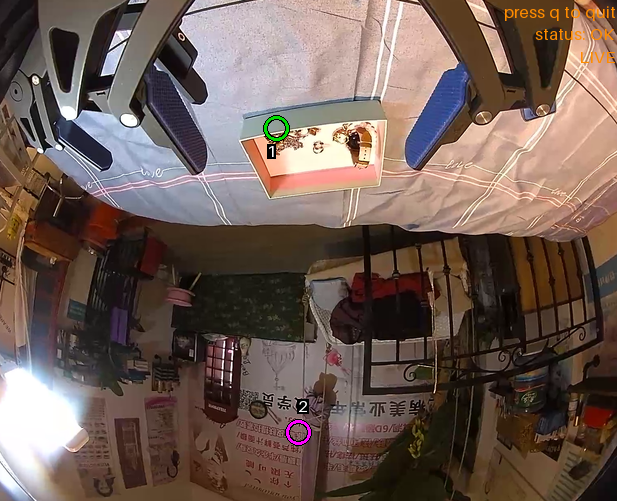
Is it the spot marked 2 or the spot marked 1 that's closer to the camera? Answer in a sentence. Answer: Out of the spot marked 2 and the spot marked 1, closest to the camera is the spot marked 1.
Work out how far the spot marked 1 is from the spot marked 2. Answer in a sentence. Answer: The distance from the spot marked 1 to the spot marked 2 is 10.3 feet.
